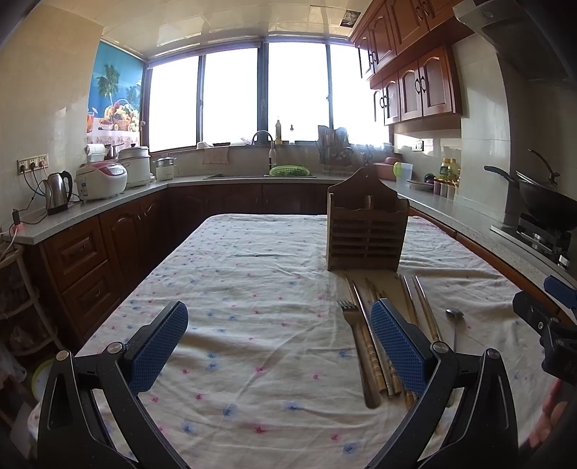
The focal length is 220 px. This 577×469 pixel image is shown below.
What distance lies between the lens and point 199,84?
5.891ft

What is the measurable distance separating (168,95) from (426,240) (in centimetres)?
256.7

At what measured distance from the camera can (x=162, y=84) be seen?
1.78 meters

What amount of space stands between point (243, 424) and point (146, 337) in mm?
137

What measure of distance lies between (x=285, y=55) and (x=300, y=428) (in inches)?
99.30

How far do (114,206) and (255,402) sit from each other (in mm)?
1147

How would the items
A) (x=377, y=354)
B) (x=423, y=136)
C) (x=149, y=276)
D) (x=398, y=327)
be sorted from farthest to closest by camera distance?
(x=423, y=136), (x=149, y=276), (x=377, y=354), (x=398, y=327)

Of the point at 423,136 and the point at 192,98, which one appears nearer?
the point at 423,136

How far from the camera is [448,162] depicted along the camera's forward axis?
1.04 metres

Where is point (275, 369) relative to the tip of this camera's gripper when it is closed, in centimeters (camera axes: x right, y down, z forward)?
(-0.2, 9.8, 6.6)

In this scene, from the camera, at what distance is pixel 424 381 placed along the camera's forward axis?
50 mm

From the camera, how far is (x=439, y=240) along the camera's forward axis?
51.5 centimetres

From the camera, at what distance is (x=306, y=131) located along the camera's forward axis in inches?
76.60

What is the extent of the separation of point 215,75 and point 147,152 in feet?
3.77

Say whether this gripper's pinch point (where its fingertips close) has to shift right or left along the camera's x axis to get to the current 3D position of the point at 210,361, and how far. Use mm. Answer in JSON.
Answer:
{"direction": "left", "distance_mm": 71}

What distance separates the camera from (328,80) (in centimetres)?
175.8

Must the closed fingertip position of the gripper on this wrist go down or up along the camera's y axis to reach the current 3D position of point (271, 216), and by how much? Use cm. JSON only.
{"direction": "up", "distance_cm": 10.0}

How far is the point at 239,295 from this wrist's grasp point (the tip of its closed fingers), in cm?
20.6

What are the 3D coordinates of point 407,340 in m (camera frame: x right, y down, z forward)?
(0.049, 0.039, 0.068)

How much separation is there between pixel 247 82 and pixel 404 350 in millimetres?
2382

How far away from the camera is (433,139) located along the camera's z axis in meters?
1.24

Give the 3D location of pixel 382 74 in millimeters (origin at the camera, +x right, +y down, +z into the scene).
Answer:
(821, -1264, 1251)

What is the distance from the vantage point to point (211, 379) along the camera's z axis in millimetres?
179

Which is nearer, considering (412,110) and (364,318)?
(364,318)

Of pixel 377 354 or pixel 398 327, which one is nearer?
pixel 398 327

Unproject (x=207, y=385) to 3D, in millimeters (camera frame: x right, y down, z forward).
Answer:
(-67, 143, 172)

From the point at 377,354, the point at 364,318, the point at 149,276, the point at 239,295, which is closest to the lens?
the point at 377,354
